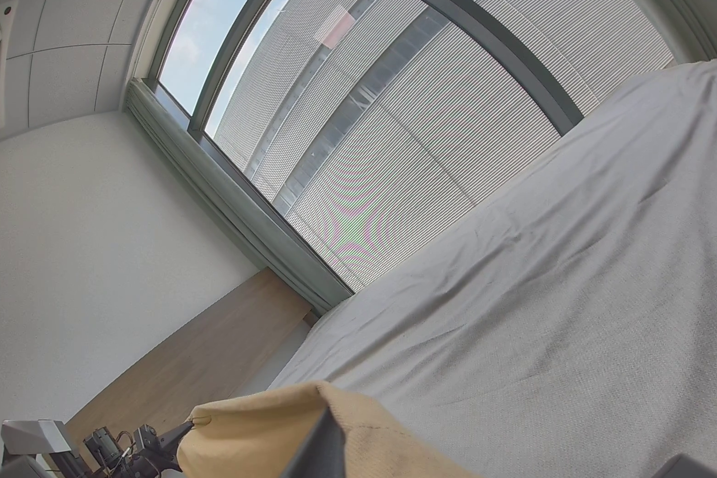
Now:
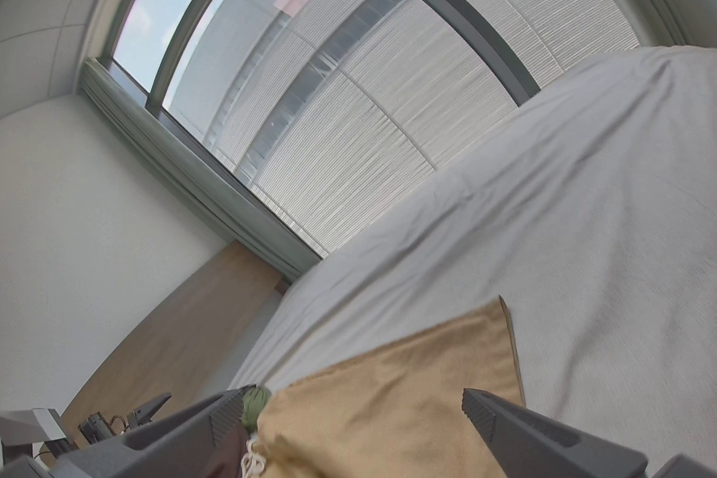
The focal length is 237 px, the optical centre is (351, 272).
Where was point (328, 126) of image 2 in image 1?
[364, 158]
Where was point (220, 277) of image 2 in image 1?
[249, 304]
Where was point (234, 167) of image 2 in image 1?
[274, 195]
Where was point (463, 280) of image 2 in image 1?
[513, 345]
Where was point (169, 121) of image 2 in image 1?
[211, 146]
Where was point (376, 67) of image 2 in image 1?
[414, 98]
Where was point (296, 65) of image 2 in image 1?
[334, 96]
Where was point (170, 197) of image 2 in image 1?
[207, 220]
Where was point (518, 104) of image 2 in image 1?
[562, 133]
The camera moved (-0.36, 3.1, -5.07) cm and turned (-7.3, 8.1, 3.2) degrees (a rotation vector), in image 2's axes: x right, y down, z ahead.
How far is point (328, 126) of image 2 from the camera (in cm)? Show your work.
Match in image 1: (364, 158)
Lens distortion: too large to triangulate
Depth by eye ~ 104.5 cm
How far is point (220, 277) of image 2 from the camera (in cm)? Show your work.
Match in image 1: (249, 304)
Lens distortion: too large to triangulate
Depth by eye ~ 120.9 cm
